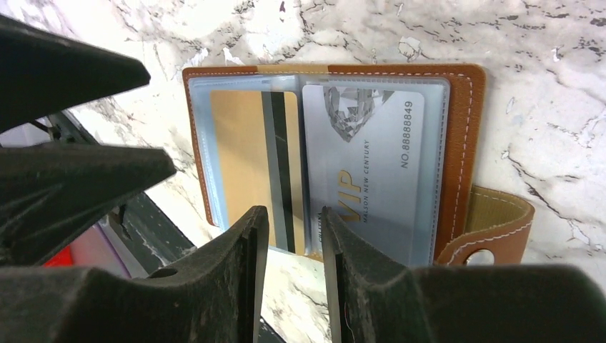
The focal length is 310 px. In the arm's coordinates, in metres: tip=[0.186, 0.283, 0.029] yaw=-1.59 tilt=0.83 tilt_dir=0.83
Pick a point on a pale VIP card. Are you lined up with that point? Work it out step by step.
Pale VIP card: at (362, 121)
Going straight down, the gripper lands at: (300, 208)
Error right in the image ≈ 0.030 m
Error up in the image ≈ 0.047 m
Image right, in the arm's axes = (cos(yaw), sin(yaw)) = (cos(-1.59), sin(-1.59)) = (-0.019, -1.000)
Image up, in the arm's axes = (-sin(yaw), cos(yaw)) = (1.000, -0.019)
Move = error right × image right + error up × image up = 0.030 × (-0.019, -1.000) + 0.047 × (1.000, -0.019) = (0.046, -0.031) m
Target = tip + move = (0.186, 0.283) + (0.046, -0.031) = (0.232, 0.252) m
Length of the move = √(0.046² + (-0.031)²) = 0.055 m
Lined up (within 0.02 m)? 0.055 ≥ 0.02, so no
